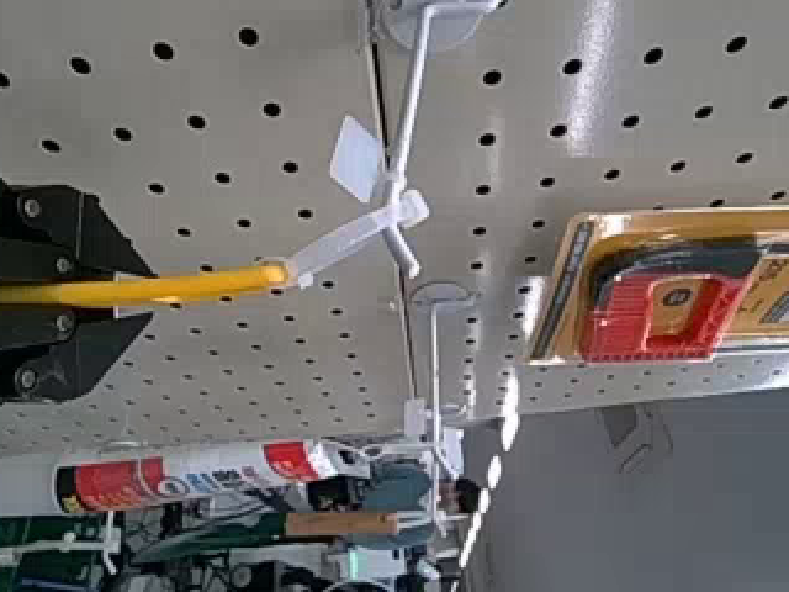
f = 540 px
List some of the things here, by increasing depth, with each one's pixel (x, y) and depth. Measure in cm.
1. white pegboard hook: [393, 191], 12.8 cm
2. white pegboard hook: [435, 299], 31.3 cm
3. white pegboard hook: [112, 541], 43.7 cm

